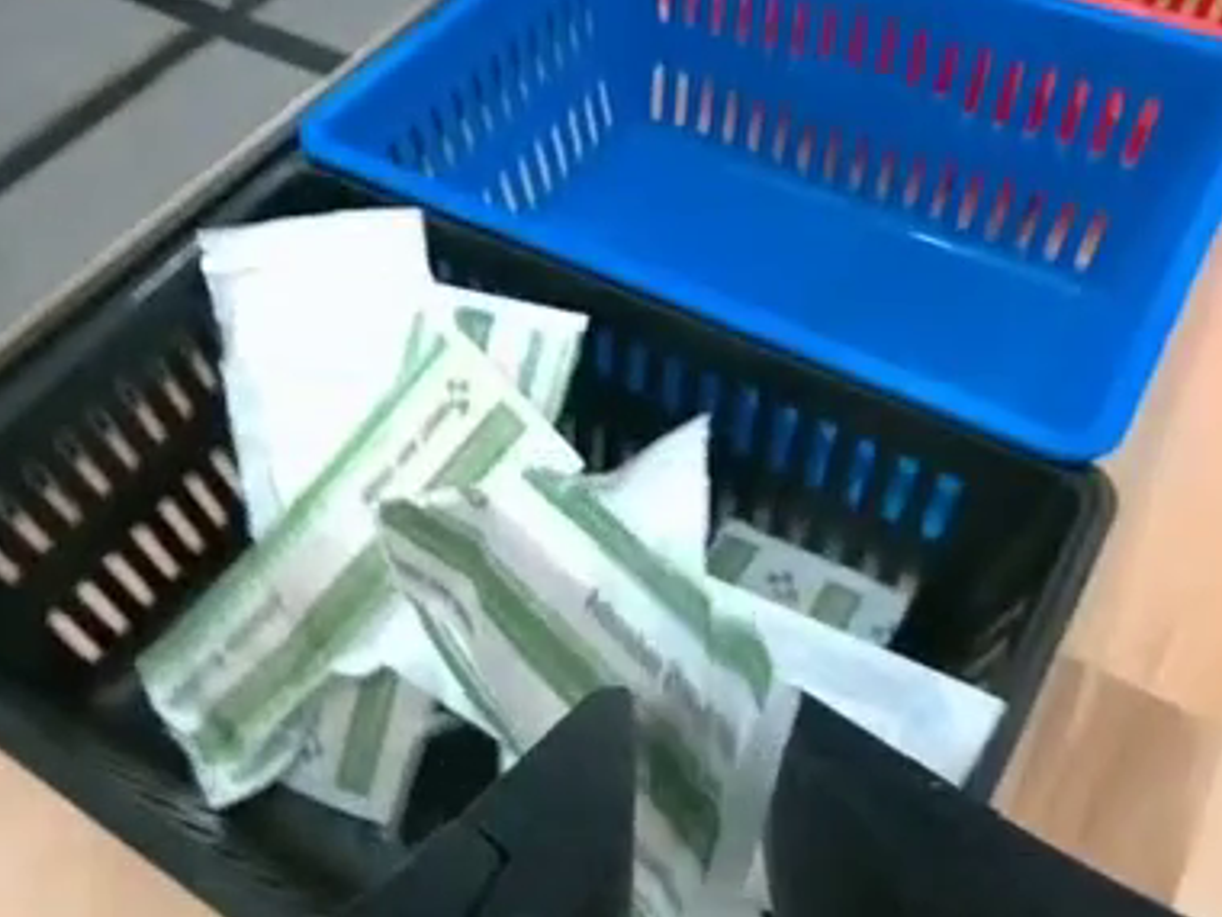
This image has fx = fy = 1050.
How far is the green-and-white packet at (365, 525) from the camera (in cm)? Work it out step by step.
Physical size ≈ 8.5 cm
Edges: (170, 728), (506, 381)
Size in pixels = √((506 − 170)² + (728 − 381)²) = 483 px
Distance = focal length × physical size / size in pixels = 1050 × 8.5 / 483 = 18.5 cm
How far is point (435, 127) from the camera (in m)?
0.22
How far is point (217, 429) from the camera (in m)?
0.19
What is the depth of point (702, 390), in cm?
17.4
